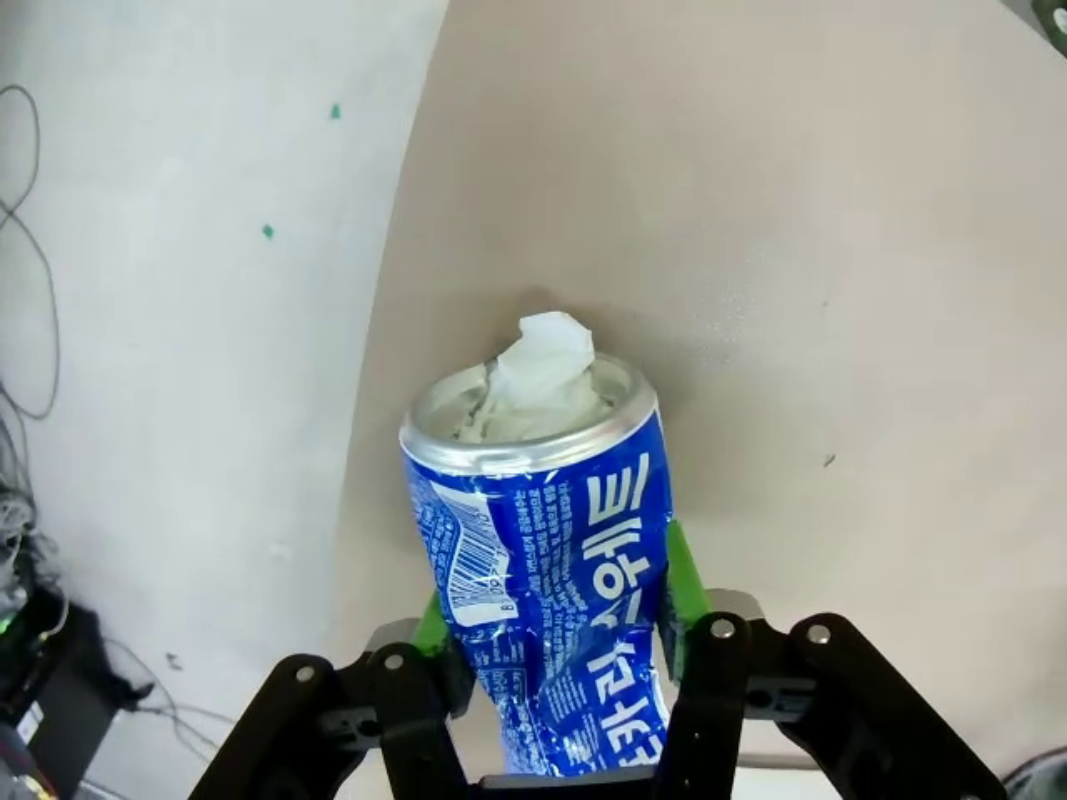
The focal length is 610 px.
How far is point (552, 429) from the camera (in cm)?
11.5
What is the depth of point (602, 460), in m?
0.106
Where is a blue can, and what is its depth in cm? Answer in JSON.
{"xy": [542, 532], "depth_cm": 10.7}
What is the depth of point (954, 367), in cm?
14.6
